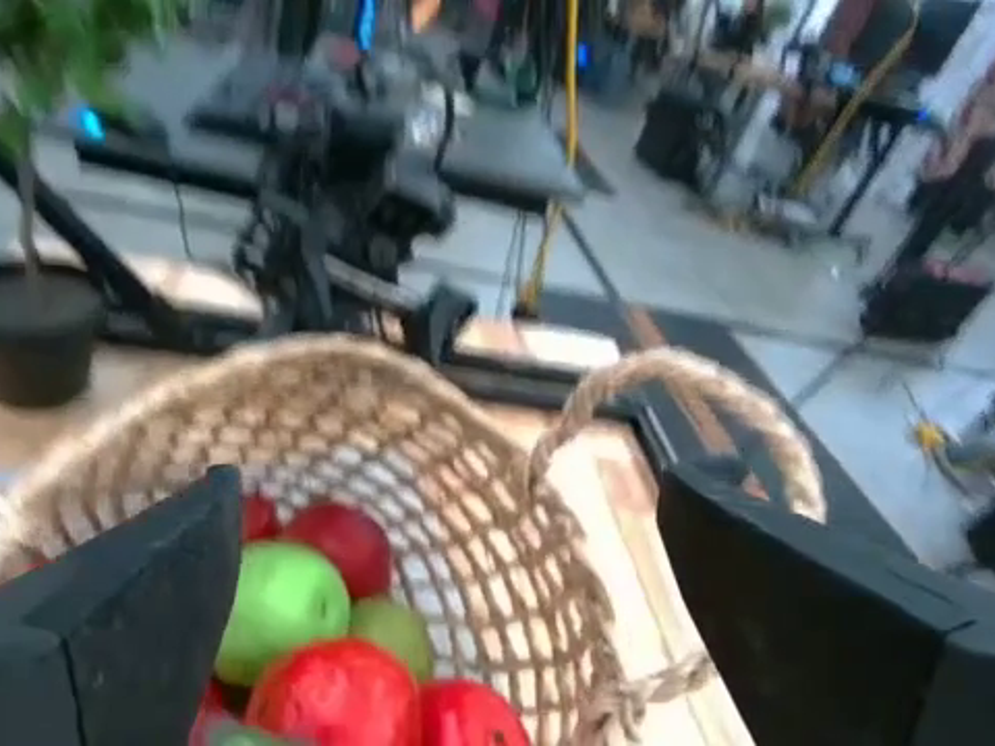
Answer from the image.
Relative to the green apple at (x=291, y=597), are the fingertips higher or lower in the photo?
higher

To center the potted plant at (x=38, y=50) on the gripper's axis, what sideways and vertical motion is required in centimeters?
left: 22.8 cm, then up: 10.0 cm

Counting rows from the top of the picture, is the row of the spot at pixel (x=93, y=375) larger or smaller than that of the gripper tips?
smaller

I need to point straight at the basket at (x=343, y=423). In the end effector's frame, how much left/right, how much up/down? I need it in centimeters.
left: 4.8 cm, then down: 11.7 cm

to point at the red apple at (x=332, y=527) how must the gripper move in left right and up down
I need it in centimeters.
left: 5.4 cm, then down: 17.8 cm

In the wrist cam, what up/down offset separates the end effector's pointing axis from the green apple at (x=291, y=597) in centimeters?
down: 17.0 cm

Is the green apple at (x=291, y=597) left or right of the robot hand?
left

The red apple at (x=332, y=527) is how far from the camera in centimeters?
about 41.8 cm

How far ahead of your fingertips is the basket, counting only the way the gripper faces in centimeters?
about 28.4 cm

